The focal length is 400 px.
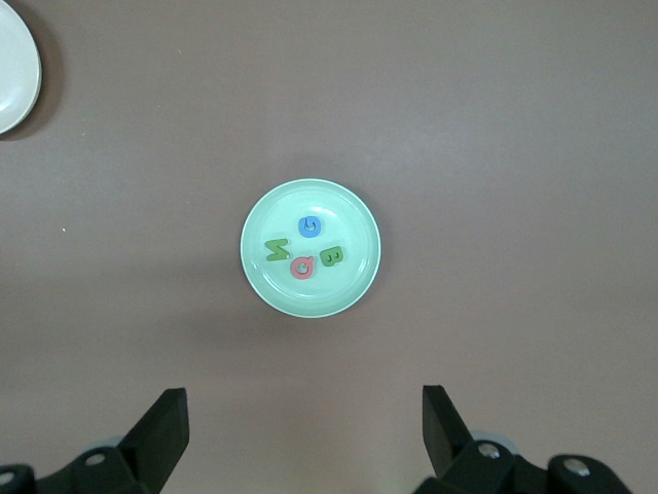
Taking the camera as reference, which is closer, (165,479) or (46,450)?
(165,479)

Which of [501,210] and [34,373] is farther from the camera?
[34,373]

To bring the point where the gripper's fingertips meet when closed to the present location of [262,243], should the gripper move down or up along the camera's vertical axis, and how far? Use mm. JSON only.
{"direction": "up", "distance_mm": 67}

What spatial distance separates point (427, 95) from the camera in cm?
55.8

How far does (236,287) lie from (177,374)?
0.172m

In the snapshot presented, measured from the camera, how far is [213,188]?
581 mm

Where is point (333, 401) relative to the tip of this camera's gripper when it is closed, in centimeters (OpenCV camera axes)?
(1.4, 18.0, 45.8)

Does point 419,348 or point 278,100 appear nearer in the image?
point 278,100

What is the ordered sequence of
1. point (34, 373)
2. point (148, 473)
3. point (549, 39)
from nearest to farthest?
point (148, 473) < point (549, 39) < point (34, 373)

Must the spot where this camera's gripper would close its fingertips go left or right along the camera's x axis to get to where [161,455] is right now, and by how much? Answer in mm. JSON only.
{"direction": "left", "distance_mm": 43}

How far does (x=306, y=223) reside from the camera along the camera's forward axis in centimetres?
58.1

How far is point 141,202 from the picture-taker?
1.918 ft

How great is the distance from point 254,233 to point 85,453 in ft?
1.574

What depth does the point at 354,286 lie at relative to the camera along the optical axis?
0.585 metres

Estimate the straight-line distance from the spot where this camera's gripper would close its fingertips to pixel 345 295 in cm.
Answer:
42.2

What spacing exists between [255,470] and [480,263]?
485mm

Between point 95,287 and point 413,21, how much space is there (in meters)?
0.609

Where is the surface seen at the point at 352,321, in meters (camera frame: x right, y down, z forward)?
(0.031, 0.110, 0.604)

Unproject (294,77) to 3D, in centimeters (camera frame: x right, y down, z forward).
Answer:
(-5.2, -24.1, 55.9)

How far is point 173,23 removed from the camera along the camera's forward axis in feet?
1.817

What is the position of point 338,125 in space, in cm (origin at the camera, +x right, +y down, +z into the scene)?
(1.0, -17.6, 56.6)

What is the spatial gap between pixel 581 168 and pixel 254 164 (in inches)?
18.51

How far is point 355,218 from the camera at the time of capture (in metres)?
0.576

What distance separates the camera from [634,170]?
0.564 m

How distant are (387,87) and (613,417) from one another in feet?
2.003

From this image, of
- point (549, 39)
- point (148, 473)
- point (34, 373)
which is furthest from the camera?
point (34, 373)

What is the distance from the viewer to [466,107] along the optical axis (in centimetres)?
55.9
